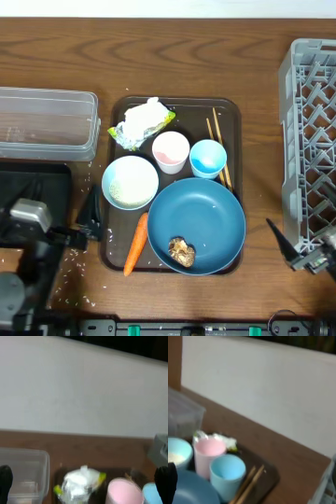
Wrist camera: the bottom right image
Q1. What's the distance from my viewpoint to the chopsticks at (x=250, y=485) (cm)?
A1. 39.4cm

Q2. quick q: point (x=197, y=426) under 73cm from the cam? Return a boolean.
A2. True

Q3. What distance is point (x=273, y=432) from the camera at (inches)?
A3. 28.0in

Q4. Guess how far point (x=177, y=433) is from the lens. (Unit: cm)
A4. 49.5cm

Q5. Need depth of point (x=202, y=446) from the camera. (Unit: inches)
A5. 15.3in

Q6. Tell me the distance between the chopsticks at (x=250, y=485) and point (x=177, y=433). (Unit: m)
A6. 0.285m

